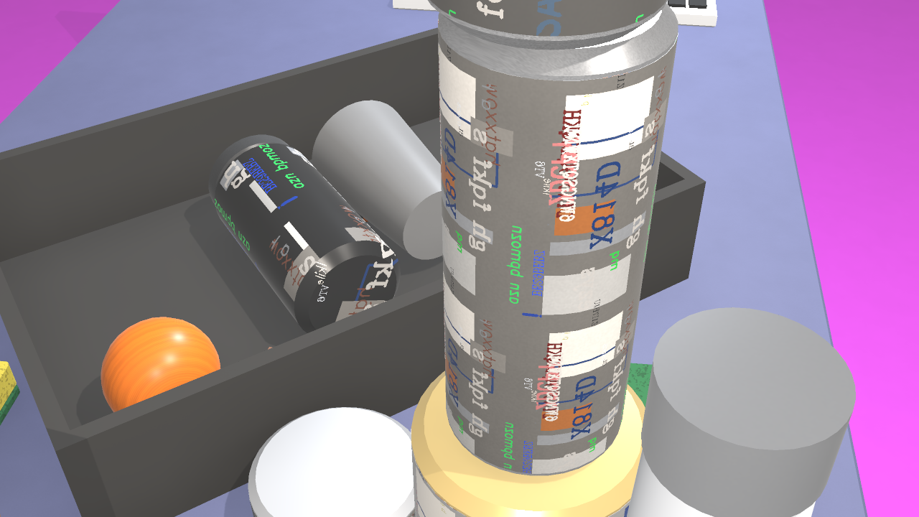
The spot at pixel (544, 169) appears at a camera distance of 21.4 cm.
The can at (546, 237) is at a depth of 22.5 cm.
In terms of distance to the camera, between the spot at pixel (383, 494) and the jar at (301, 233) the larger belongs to the jar at (301, 233).
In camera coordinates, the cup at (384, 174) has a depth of 61.3 cm.
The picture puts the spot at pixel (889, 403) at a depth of 160.3 cm.
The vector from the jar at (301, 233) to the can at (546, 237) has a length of 35.3 cm.
